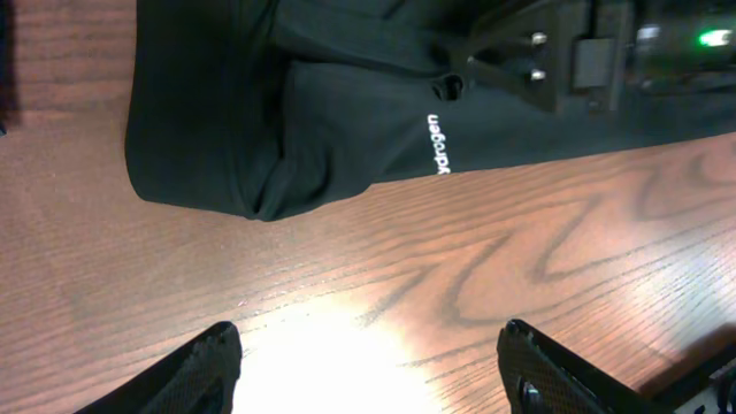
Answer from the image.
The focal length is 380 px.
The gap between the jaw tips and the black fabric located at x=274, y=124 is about 0.202 m.
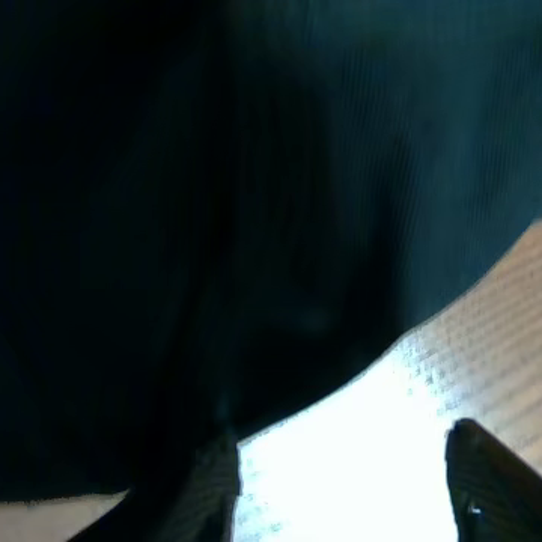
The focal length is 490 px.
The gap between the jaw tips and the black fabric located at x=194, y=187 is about 0.059 m.
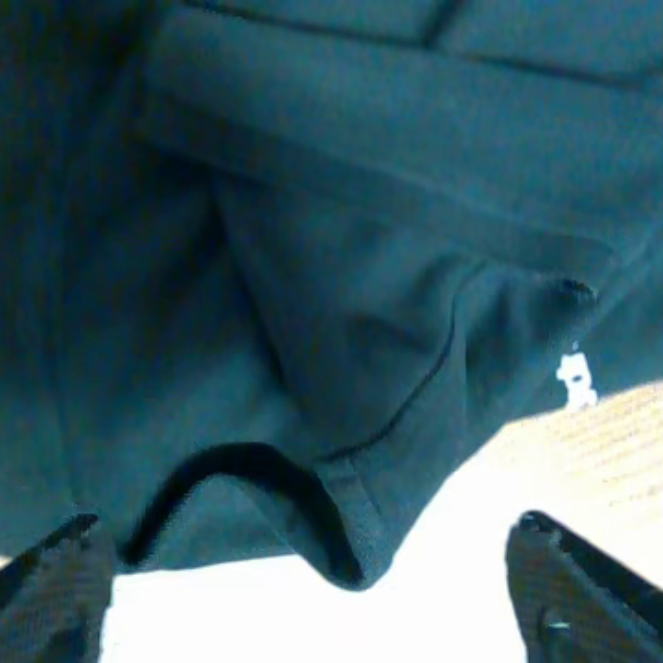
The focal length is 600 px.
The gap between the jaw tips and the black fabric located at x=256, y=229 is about 0.109 m.
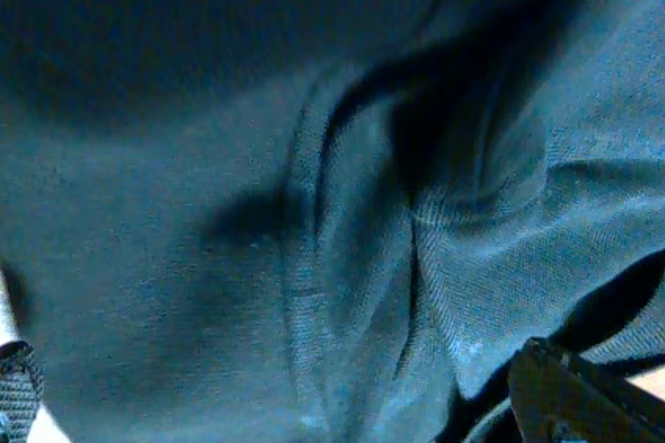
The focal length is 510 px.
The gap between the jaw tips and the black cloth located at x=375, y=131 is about 0.056 m.
